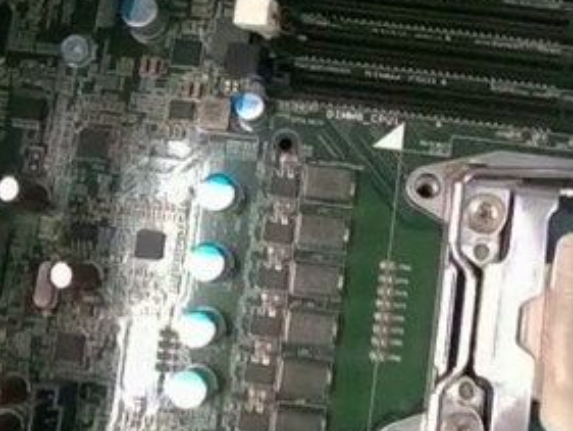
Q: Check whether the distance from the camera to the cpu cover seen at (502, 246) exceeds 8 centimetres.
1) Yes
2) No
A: 1)
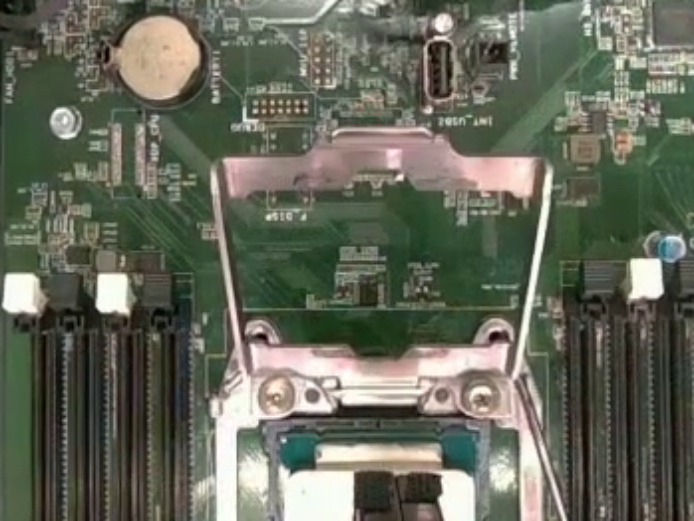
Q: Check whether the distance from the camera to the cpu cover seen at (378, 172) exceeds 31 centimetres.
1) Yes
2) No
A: 2)
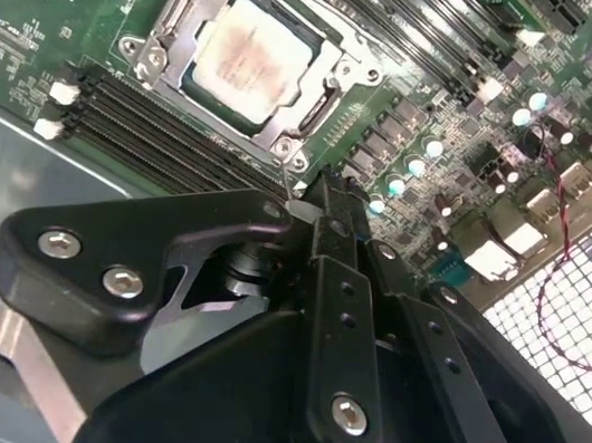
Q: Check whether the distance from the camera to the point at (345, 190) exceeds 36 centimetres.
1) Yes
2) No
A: 2)
